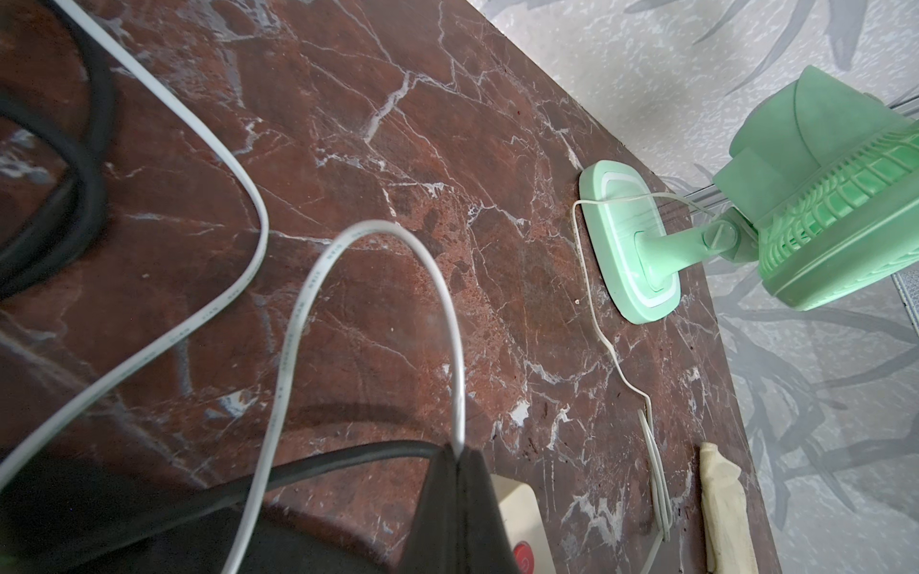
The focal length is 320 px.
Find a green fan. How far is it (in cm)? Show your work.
Location: (818, 180)
Edge pixels: (733, 139), (810, 308)
Span in pixels = sqrt((810 - 733)^2 + (308 - 139)^2) = 186 px
True span: about 16.4 cm
Distance = focal length * true span / span in pixels = 320 * 16.4 / 186 = 28.2 cm
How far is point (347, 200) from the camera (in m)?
0.188
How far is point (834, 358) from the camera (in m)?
0.528
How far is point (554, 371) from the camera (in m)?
0.266
